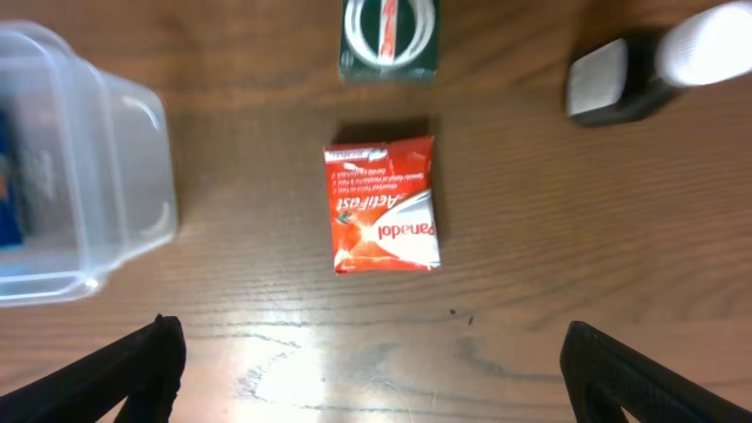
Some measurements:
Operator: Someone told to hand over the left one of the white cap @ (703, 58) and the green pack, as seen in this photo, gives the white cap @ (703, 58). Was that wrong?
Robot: Yes.
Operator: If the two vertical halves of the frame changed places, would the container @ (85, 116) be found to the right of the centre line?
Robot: Yes.
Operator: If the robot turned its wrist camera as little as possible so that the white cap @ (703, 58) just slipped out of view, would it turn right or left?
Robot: Left.
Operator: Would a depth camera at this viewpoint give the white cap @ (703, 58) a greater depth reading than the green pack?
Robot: No.
